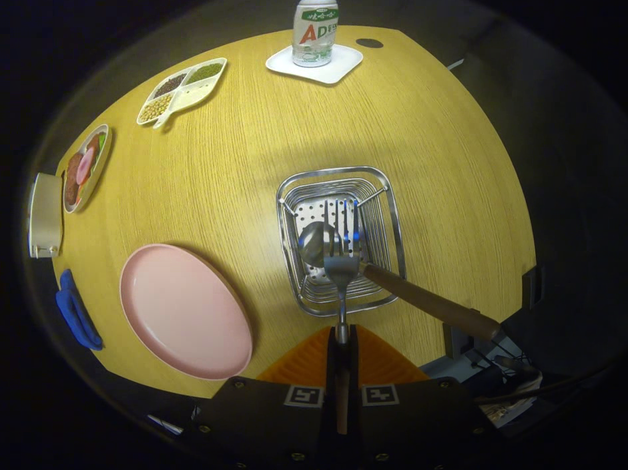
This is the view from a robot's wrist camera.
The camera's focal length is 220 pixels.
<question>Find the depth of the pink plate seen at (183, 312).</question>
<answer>220 millimetres</answer>
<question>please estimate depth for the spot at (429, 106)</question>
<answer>246 millimetres</answer>
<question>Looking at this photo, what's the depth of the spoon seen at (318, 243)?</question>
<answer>197 millimetres</answer>
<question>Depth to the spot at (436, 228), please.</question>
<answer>236 millimetres</answer>
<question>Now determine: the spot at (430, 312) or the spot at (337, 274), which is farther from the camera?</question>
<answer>The spot at (337, 274)</answer>
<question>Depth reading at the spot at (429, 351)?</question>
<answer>231 millimetres</answer>
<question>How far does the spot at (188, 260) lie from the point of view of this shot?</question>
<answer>213 millimetres</answer>
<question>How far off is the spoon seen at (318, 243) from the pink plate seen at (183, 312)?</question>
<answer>195 millimetres</answer>
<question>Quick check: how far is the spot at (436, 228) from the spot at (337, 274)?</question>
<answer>173 millimetres</answer>
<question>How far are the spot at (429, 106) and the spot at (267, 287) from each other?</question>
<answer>370 millimetres</answer>
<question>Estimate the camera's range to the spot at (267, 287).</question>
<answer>232 millimetres</answer>
